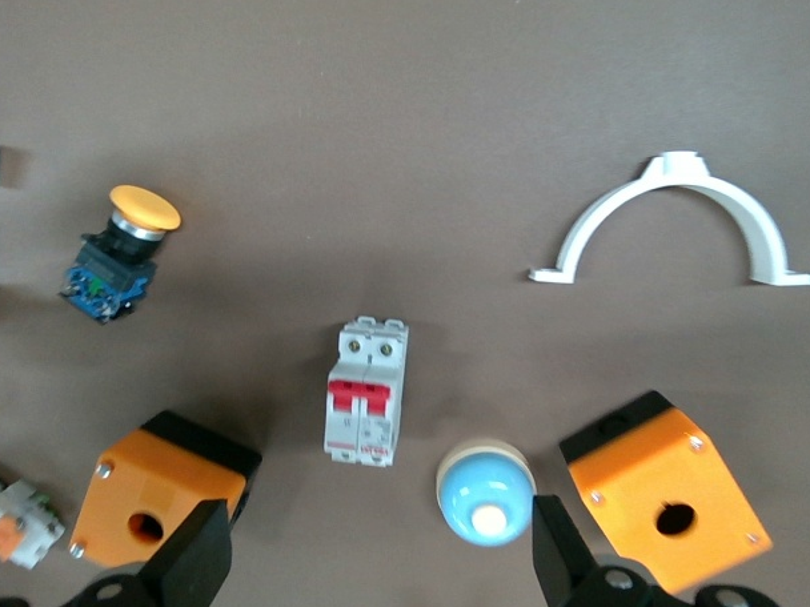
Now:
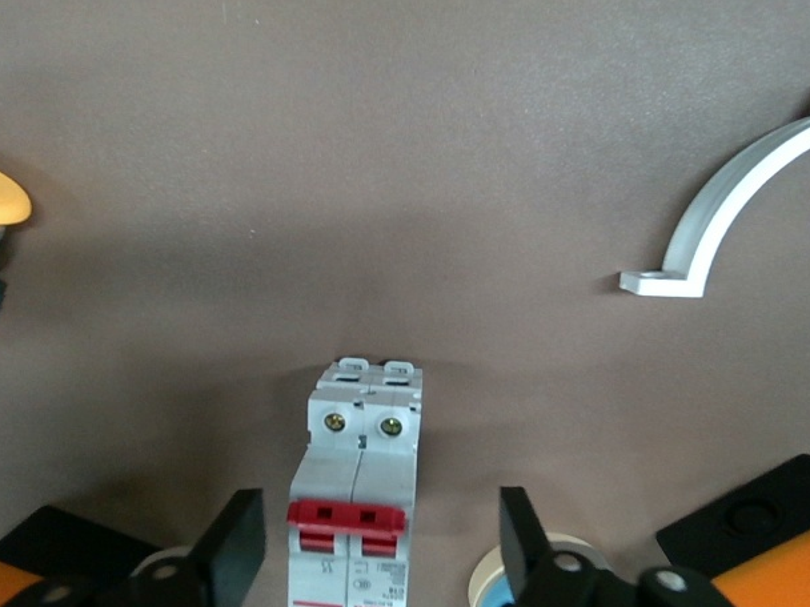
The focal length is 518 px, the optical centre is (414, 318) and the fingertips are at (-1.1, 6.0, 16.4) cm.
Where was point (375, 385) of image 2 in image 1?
[378, 328]
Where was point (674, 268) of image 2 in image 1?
[559, 265]
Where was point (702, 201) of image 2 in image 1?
[575, 226]
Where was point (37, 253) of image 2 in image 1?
[178, 249]
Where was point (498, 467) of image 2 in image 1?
[457, 393]
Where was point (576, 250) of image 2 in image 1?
[503, 254]
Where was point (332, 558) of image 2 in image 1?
[350, 416]
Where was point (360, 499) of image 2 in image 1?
[367, 381]
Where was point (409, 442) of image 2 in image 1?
[396, 360]
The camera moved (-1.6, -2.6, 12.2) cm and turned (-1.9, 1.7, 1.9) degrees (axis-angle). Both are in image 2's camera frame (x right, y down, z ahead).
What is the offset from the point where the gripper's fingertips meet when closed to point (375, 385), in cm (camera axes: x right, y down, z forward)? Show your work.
In image 1: (378, 328)
Lens distortion: small
With the camera's turn undone = (378, 328) rotated by (1.9, -1.7, -1.9) degrees = (363, 312)
Parallax in y = 312 - 385 = -73 px
Pixels from centre = 312 - 318 = -6 px
Depth = (focal length * move down - pixels from centre * move ahead) / parallax = (518 * (-2.6) - (-6) * 12.2) / (-73) = (-1346.8 - (-73.2)) / (-73) = -1273.6 / (-73) = 17.4 cm
Right of the camera = (x - centre x) * depth / focal length = (375 - 414) * 17.4 / 518 = -1.3 cm
Down from the camera = (y - centre y) * depth / focal length = (385 - 318) * 17.4 / 518 = 2.3 cm
Offset = (right, down, depth) - fingertips = (-1.3, 2.3, 17.4) - (-1.1, 6.0, 16.4) = (-0.2, -3.7, 1.0) cm
Is that point where the fingertips would close? no
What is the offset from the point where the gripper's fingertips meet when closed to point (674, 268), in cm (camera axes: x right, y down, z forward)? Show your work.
In image 1: (559, 265)
Lens distortion: small
With the camera's turn undone = (559, 265) rotated by (1.9, -1.7, -1.9) degrees = (541, 244)
Parallax in x = 541 - 674 = -133 px
Pixels from centre = 541 - 414 = 127 px
Depth = (focal length * move right - pixels from centre * move ahead) / parallax = (518 * (-1.6) - 127 * 12.2) / (-133) = (-828.8 - 1549.4) / (-133) = -2378.2 / (-133) = 17.9 cm
Right of the camera = (x - centre x) * depth / focal length = (674 - 414) * 17.9 / 518 = 9.0 cm
Down from the camera = (y - centre y) * depth / focal length = (268 - 318) * 17.9 / 518 = -1.7 cm
Offset = (right, down, depth) - fingertips = (9.0, -1.7, 17.9) - (-1.1, 6.0, 16.4) = (10.1, -7.7, 1.5) cm
Is that point where the fingertips would close? no
